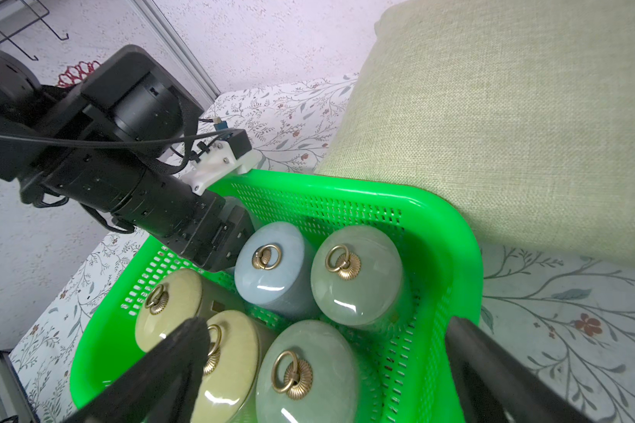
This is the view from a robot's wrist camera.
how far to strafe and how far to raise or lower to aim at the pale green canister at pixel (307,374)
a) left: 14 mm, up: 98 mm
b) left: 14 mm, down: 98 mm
b
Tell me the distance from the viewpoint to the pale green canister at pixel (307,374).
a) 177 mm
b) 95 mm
a
